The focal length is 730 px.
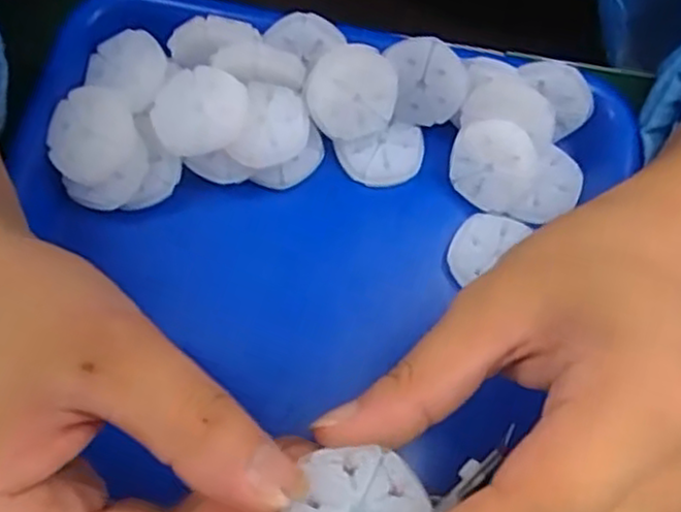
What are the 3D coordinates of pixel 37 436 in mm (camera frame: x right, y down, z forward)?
(-74, 44, 178)

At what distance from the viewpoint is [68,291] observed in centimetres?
19.1

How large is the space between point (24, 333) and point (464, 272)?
0.175m

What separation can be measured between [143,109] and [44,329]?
0.132 meters

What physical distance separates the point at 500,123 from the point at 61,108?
17.7 centimetres

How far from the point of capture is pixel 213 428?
173 mm

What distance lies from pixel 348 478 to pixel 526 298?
0.069 meters

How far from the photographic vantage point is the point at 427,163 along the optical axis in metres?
0.317

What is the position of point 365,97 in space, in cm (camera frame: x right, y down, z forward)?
(1.0, -6.5, 29.8)

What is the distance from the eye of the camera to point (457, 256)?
0.301 m

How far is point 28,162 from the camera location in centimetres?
28.8

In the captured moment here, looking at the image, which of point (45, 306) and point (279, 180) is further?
point (279, 180)

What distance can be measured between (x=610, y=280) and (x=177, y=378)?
4.58 inches

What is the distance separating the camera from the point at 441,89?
11.97 inches

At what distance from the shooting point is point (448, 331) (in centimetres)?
20.6

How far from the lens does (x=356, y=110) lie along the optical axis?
0.301 m

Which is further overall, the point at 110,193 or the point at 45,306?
the point at 110,193

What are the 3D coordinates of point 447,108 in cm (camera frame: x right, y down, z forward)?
(4.5, -6.3, 30.9)

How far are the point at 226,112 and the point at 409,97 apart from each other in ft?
0.259

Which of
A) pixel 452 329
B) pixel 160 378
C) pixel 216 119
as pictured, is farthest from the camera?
pixel 216 119

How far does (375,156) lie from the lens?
0.314 m

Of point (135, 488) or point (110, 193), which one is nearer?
point (135, 488)

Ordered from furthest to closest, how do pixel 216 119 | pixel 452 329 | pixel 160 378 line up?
pixel 216 119, pixel 452 329, pixel 160 378
